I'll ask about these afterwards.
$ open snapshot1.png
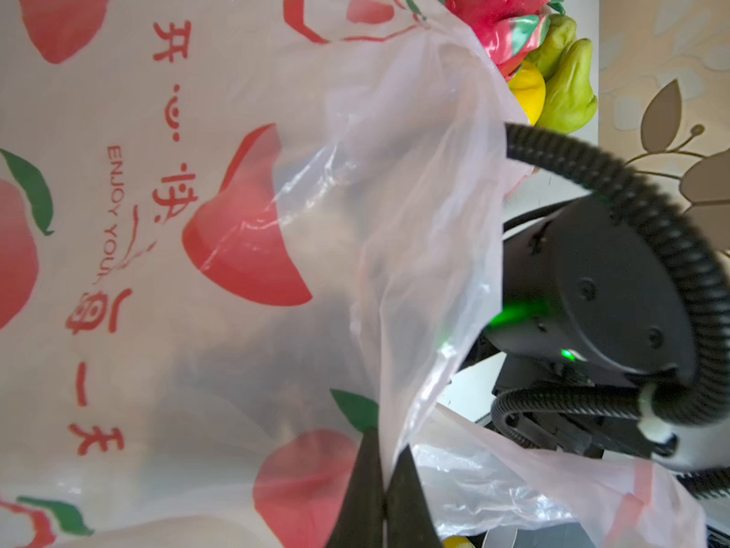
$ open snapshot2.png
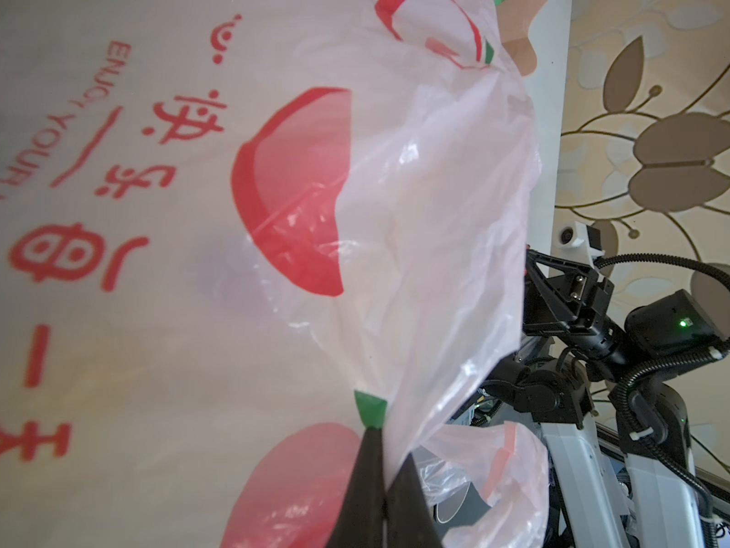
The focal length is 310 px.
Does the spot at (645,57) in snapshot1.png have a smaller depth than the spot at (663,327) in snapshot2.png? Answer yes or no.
no
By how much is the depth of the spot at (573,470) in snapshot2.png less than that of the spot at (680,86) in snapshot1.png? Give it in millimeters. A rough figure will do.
134mm
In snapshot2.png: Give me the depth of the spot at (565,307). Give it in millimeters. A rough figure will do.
312mm
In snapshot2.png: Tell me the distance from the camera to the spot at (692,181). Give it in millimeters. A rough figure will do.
488mm
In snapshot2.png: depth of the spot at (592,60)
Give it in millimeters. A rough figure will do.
579mm
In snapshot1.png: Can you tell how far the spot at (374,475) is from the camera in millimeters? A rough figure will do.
73mm
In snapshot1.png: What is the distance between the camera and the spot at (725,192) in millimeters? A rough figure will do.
477mm
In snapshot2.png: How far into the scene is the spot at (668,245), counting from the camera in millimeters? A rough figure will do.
525mm
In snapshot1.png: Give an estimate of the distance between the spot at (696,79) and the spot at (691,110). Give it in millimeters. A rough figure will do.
48mm
